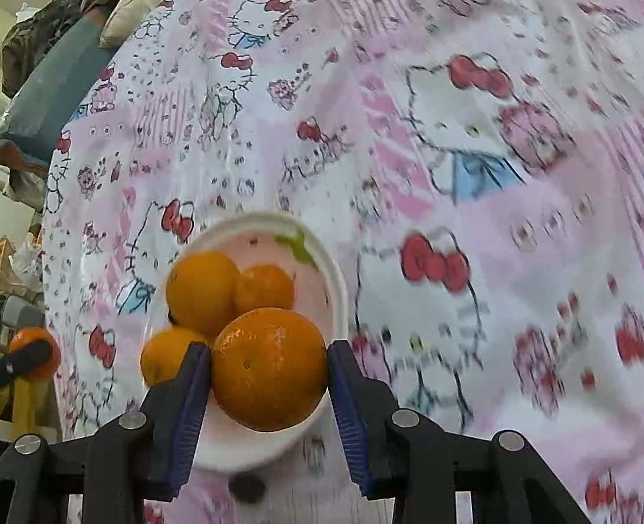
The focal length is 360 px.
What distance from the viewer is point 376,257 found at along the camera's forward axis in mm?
227

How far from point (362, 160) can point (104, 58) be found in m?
0.684

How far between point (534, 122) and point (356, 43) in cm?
19.5

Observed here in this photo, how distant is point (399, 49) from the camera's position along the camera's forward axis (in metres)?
0.288

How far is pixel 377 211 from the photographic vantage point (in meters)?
0.240

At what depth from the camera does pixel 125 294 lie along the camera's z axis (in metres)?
0.335

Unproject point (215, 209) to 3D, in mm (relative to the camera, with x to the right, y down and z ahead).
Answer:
(-99, -49, 328)

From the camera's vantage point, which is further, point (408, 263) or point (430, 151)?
point (430, 151)

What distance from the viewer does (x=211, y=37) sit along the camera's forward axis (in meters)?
0.403

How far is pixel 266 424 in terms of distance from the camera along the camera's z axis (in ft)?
0.359

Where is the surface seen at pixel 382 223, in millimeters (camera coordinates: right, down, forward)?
(39, -25, 235)

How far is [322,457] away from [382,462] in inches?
6.12

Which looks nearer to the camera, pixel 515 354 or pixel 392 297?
pixel 515 354

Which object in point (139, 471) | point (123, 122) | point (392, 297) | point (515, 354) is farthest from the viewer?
point (123, 122)

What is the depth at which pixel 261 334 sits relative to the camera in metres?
0.111

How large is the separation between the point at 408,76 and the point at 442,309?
0.197 metres

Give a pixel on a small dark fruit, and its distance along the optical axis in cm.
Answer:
[247,488], 21.3 cm

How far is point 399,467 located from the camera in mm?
67
